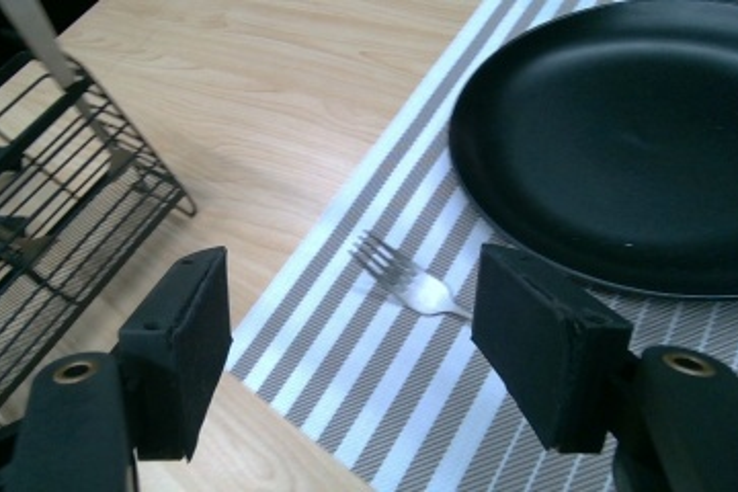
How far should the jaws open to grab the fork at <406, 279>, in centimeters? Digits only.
2.3

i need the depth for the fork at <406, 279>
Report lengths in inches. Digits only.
10.3

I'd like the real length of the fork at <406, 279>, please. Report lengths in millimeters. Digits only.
77

